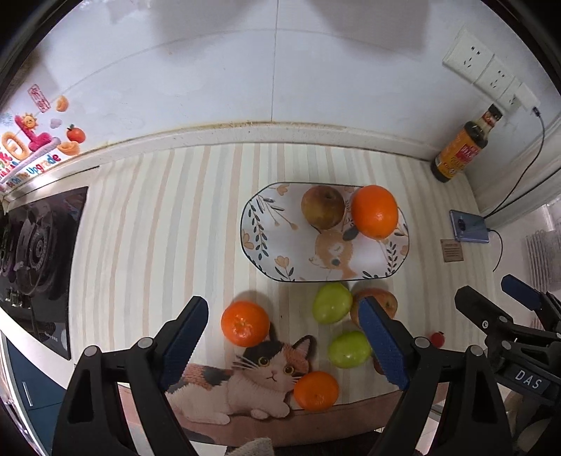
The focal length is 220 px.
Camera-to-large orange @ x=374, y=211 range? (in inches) Approximately 11.0in
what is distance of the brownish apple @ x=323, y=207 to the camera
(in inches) Approximately 11.3in
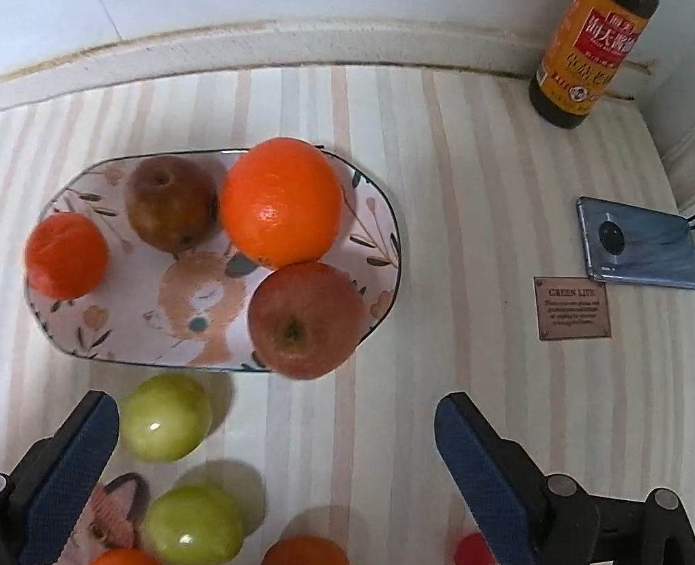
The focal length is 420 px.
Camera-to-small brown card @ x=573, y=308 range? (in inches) Approximately 11.7in
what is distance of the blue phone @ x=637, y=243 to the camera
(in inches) Approximately 12.2in
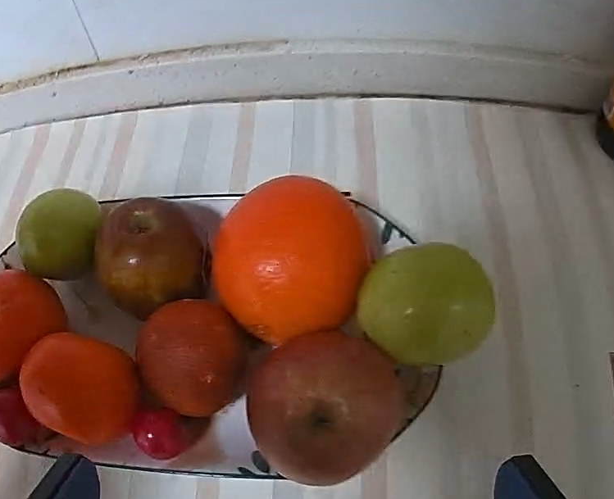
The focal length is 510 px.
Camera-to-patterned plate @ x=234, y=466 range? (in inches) Approximately 8.5in
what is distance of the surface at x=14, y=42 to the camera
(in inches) Approximately 12.6in
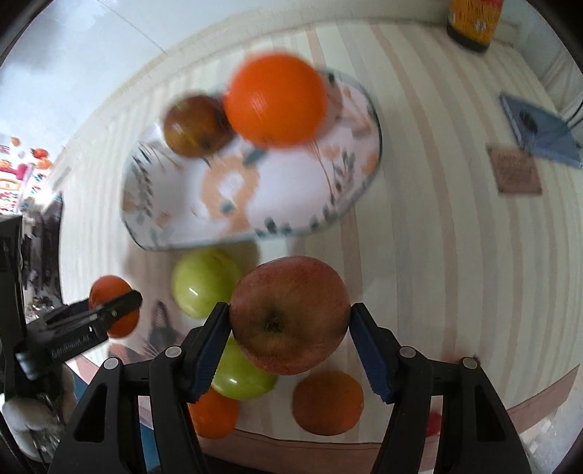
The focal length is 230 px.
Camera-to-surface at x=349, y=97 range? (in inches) Approximately 6.3in
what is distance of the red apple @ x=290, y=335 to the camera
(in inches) Approximately 3.5in
